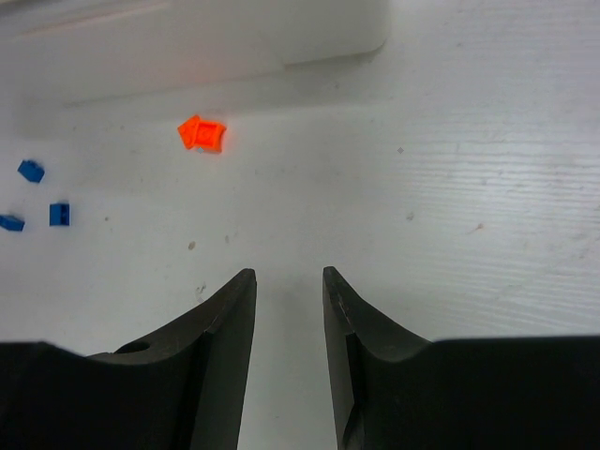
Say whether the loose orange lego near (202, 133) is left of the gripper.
Yes
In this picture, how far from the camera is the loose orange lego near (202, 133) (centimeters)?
22.2
